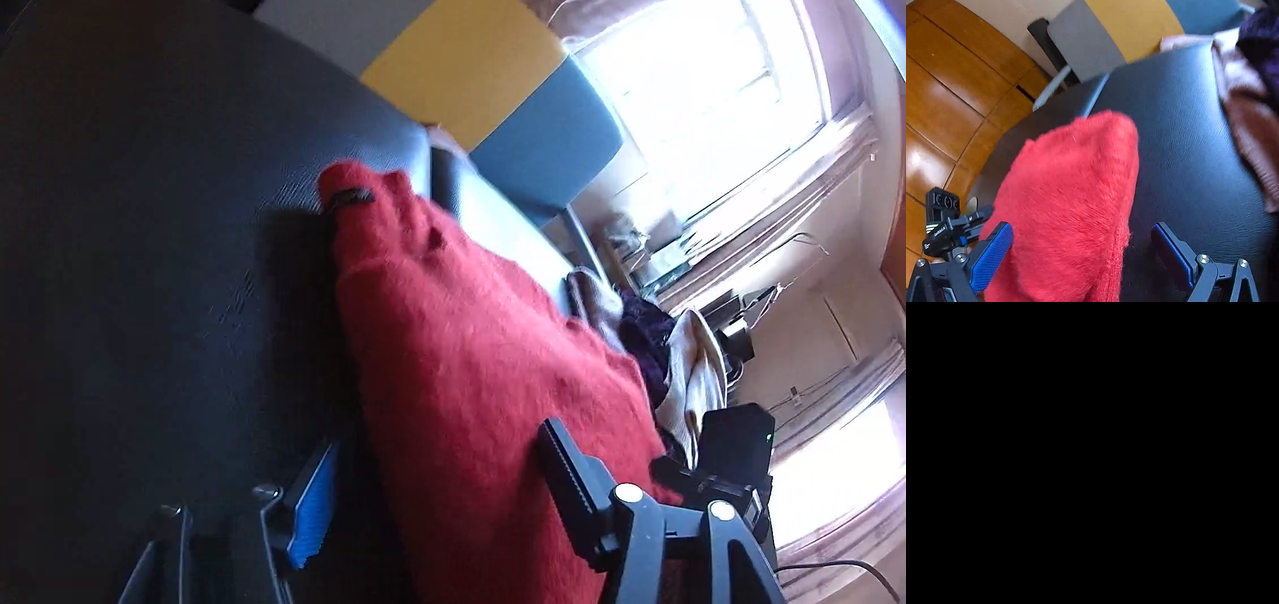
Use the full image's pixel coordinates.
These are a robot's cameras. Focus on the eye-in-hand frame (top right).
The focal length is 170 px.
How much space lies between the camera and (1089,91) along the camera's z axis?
1.243 feet

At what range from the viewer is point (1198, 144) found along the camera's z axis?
0.132 meters

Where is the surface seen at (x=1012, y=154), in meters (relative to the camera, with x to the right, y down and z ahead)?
(-0.245, 0.006, 0.475)

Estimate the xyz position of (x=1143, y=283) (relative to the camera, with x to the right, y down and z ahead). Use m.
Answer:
(0.038, 0.091, 0.085)

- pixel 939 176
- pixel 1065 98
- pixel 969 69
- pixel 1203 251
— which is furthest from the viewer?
pixel 969 69

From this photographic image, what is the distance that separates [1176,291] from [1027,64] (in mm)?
1730

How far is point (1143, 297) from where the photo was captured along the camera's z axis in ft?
0.254

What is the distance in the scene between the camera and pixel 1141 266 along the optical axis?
0.096 metres

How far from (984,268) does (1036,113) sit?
1.963 ft

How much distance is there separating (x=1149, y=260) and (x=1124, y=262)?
2.0cm

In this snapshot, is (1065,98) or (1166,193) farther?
(1065,98)

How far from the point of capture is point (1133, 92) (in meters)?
0.257

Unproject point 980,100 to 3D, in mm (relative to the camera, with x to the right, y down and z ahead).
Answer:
(-840, -418, 1031)

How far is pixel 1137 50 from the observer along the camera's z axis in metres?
0.757

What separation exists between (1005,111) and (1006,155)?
0.835m

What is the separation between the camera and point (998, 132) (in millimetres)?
1124

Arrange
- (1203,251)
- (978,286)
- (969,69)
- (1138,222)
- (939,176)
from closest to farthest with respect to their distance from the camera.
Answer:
(978,286)
(1203,251)
(1138,222)
(939,176)
(969,69)

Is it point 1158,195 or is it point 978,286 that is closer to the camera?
point 978,286

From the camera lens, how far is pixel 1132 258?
0.104 meters

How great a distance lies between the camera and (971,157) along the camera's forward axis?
95.1 centimetres

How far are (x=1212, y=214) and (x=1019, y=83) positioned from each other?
1550mm

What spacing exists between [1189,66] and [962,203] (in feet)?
4.314

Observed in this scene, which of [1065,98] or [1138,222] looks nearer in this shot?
[1138,222]
